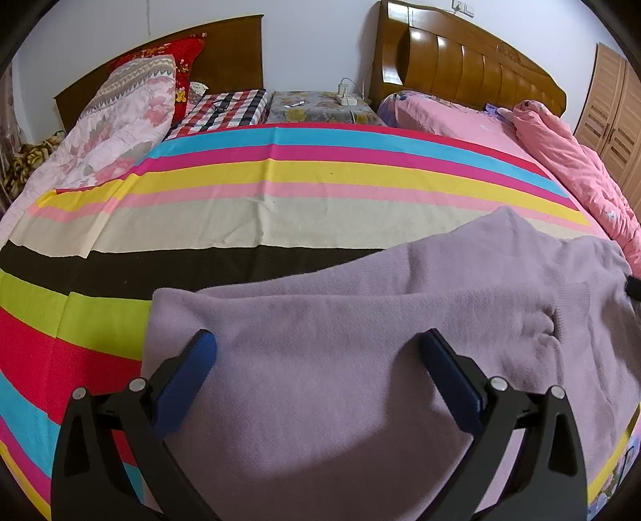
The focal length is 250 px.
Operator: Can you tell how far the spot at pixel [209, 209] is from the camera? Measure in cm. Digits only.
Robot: 19.4
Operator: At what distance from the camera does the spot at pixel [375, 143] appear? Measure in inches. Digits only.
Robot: 11.4
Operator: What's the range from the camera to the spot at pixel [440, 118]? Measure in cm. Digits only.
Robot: 75.8
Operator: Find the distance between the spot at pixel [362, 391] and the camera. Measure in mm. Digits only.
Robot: 103
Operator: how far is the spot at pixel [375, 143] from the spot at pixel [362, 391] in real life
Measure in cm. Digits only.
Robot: 29.2
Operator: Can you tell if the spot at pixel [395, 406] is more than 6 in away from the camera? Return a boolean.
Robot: false
